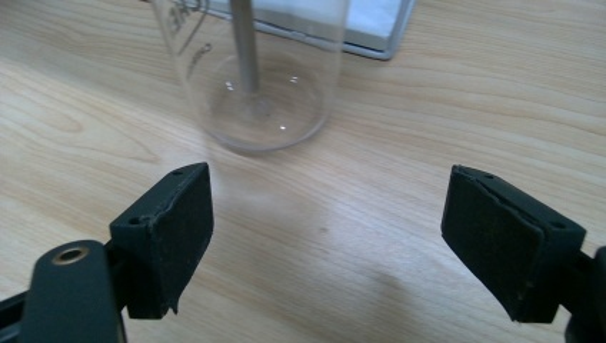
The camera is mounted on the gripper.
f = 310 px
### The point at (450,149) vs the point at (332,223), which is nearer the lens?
the point at (332,223)

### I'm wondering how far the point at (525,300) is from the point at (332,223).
3 inches

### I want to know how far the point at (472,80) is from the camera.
7 inches

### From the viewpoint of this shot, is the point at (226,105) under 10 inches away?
yes

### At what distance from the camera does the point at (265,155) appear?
6 inches

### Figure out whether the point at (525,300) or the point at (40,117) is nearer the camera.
the point at (525,300)

